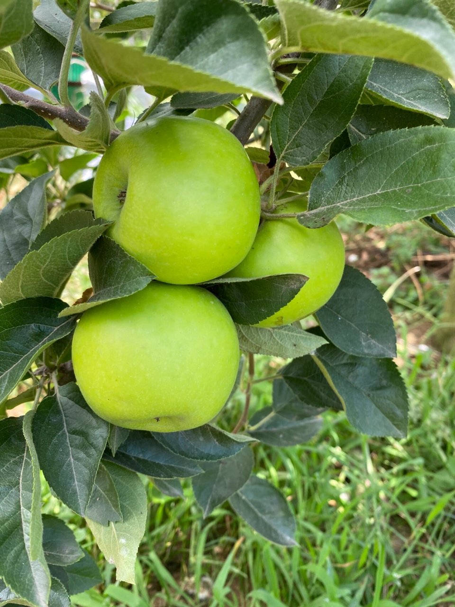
the dark green leaf seen at (69, 445) ↔ the apple cluster seen at (184, 250) distance = 5 inches
width of the green apple seen at (179, 197) = 3 inches
the dark green leaf seen at (69, 445) camera distance = 15 inches
